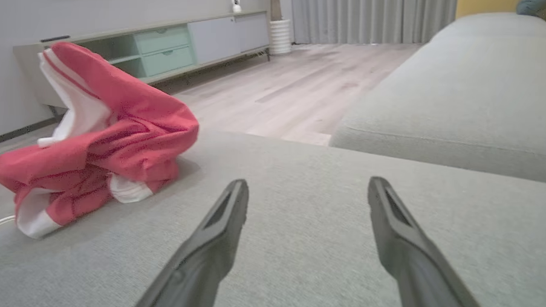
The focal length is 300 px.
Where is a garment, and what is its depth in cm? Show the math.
Location: (126, 128)
Opposite edges: (46, 234), (129, 75)
Size in the image = sqrt((129 - 46)^2 + (234 - 75)^2) = 179 px
True size ≈ 19.7 cm
Distance = focal length * true size / size in the image = 300 * 19.7 / 179 = 33.0 cm
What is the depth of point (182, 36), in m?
2.274
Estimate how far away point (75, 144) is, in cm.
30.5
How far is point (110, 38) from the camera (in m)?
1.933
